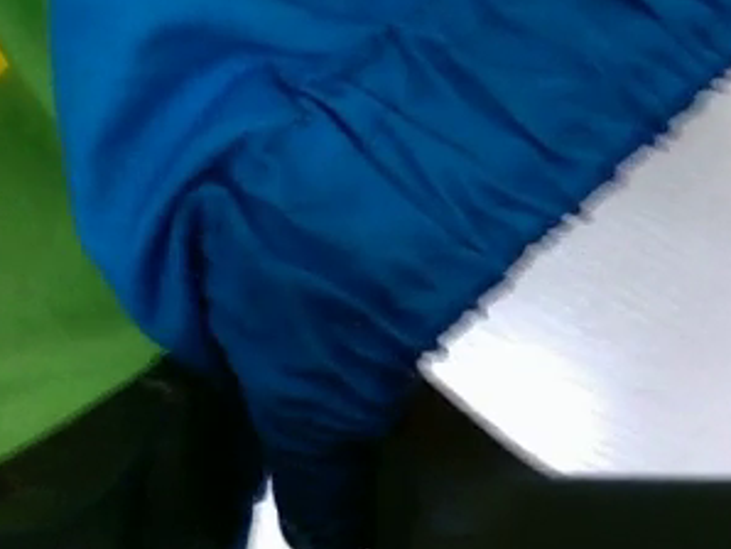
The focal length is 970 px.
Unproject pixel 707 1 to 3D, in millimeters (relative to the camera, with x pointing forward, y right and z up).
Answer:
(159, 56, 45)

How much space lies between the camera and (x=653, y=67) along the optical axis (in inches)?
6.29

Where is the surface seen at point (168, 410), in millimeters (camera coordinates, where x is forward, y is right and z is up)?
(99, -20, -14)

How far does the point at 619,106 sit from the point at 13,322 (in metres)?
0.134

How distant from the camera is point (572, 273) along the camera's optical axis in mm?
240

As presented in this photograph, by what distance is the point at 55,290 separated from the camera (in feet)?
0.687

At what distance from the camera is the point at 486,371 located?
25.2 centimetres

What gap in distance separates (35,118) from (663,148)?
0.141 metres

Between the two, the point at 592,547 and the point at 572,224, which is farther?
the point at 572,224

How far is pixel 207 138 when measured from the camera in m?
0.143

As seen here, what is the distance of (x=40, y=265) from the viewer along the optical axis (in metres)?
0.209

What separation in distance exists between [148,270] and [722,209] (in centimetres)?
15.2

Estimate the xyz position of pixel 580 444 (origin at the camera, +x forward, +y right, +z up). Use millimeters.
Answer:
(264, 56, -44)

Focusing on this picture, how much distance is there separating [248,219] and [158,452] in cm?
5.4

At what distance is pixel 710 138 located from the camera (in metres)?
0.226

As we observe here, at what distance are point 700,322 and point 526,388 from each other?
4.6cm

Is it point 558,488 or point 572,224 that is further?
point 572,224

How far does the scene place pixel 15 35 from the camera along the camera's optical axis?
0.185m

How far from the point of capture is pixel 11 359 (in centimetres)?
21.2
